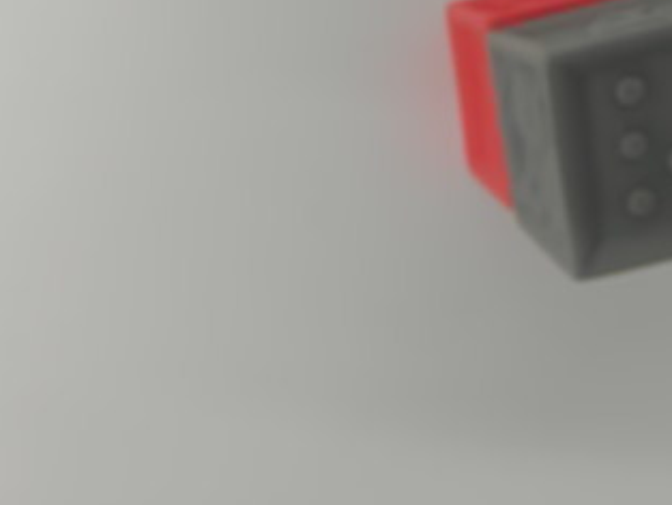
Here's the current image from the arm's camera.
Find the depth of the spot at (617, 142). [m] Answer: about 0.251 meters
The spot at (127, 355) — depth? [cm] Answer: about 36.1 centimeters
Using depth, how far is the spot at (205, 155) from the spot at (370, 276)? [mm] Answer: about 68 millimeters
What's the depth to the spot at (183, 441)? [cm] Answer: about 37.1 centimeters
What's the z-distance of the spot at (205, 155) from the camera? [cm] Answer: about 34.7 centimeters
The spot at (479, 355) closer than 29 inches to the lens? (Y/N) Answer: Y
